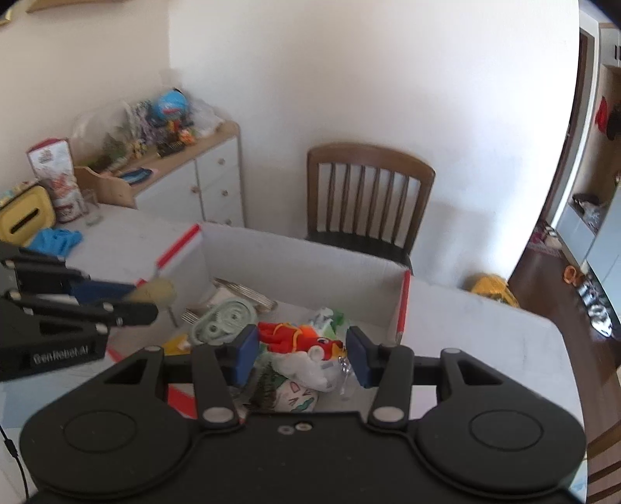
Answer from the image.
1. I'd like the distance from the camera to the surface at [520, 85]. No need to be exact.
25in
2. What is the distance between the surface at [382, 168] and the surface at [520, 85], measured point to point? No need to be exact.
25in
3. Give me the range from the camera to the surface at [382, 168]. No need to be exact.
37in
